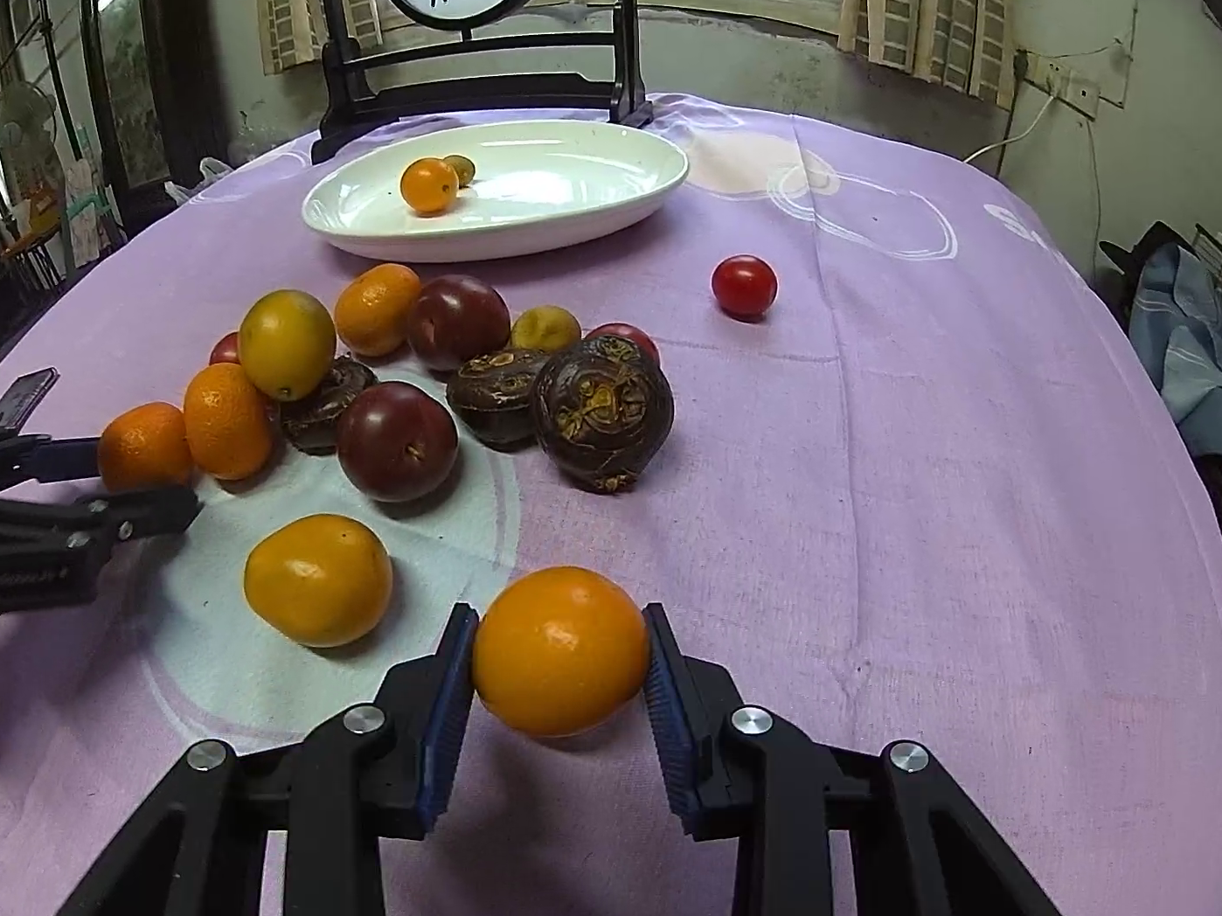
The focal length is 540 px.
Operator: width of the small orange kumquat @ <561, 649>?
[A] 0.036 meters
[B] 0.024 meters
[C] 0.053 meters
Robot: A
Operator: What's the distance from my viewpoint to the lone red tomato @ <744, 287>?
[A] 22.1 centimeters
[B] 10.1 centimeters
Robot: A
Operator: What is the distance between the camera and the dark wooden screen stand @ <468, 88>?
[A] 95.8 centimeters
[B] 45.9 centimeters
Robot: B
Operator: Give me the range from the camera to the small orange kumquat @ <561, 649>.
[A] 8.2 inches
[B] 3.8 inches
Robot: B
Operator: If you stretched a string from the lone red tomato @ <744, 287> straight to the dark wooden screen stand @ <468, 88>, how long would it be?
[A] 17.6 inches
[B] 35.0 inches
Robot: A
